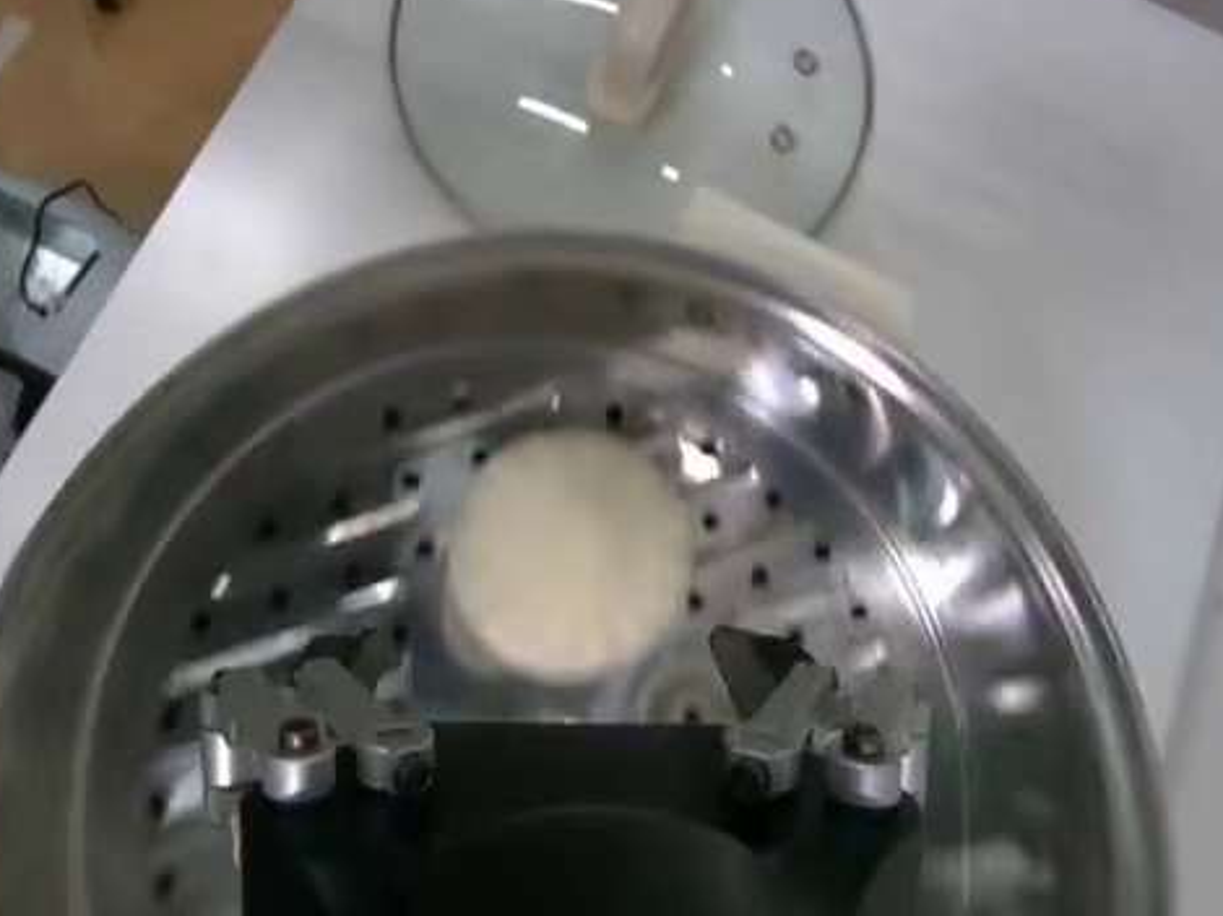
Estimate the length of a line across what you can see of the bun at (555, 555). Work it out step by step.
Actual size ≈ 7.7 cm
Endpoints: (441, 555), (693, 555)
Size in pixels = 693 − 441 = 252 px
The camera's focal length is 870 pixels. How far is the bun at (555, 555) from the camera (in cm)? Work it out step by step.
Depth = focal length × actual size ÷ size in pixels = 870 × 7.7 ÷ 252 = 26.6 cm
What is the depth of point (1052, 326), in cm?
49.3
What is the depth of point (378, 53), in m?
0.48
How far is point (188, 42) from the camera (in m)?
1.29
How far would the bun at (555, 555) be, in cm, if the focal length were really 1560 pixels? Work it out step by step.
Depth = focal length × actual size ÷ size in pixels = 1560 × 7.7 ÷ 252 = 47.7 cm
